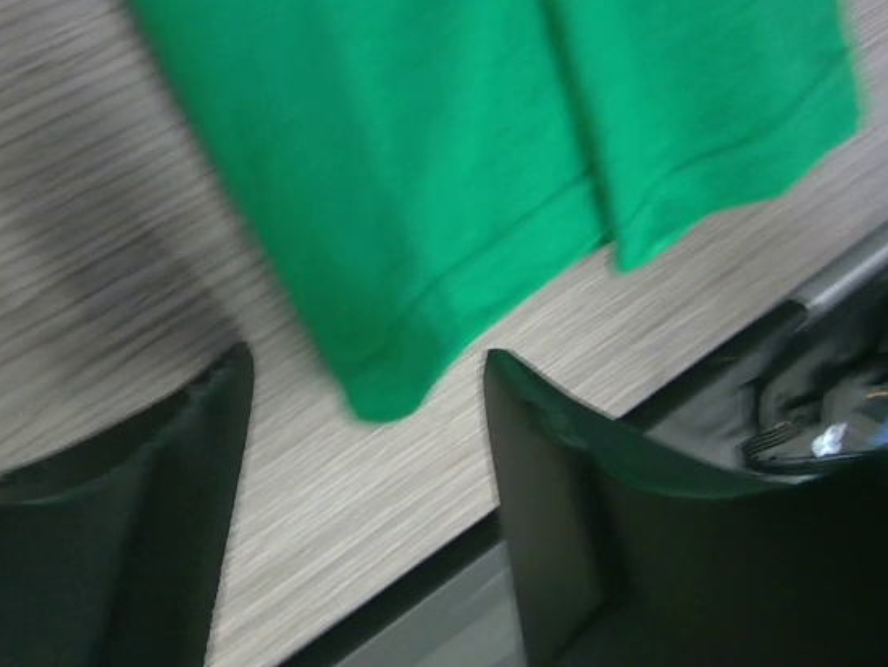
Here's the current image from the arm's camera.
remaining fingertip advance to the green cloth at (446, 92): 4.4 cm
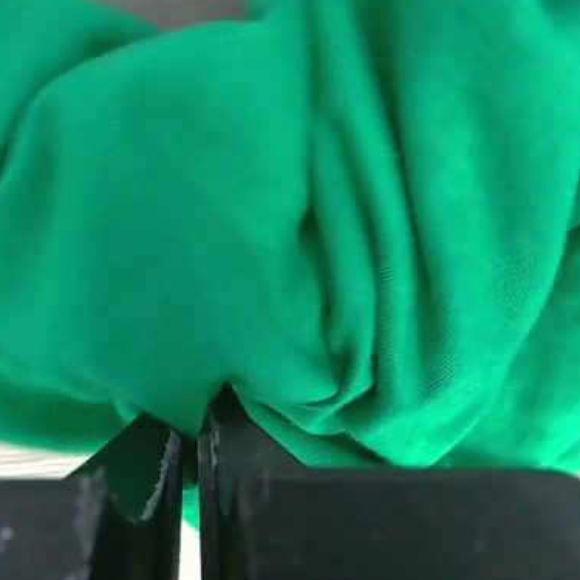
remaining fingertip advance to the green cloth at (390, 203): 1.7 cm
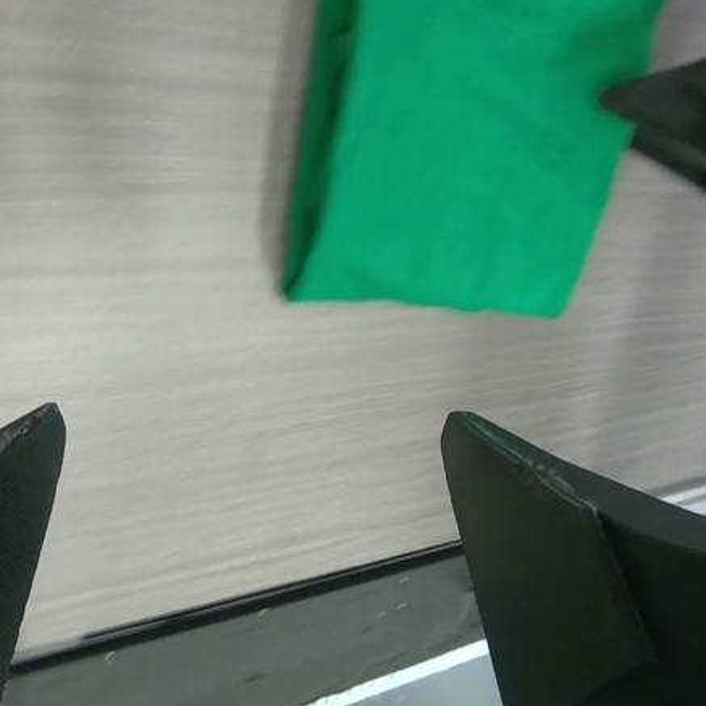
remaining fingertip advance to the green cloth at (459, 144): 21.7 cm
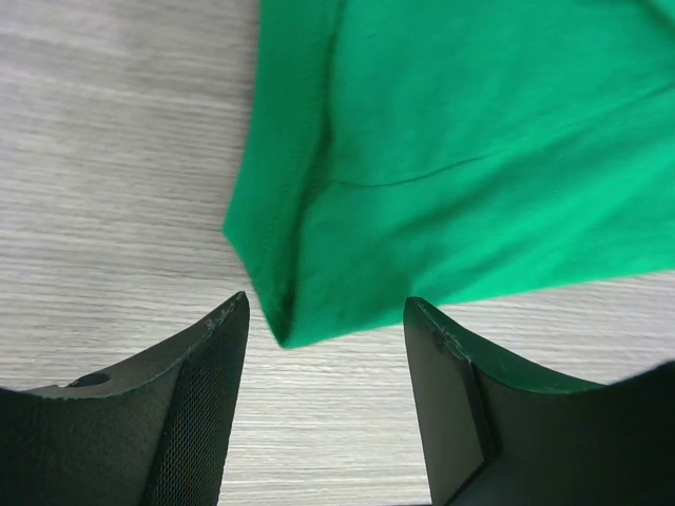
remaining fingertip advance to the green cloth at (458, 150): 3.8 cm
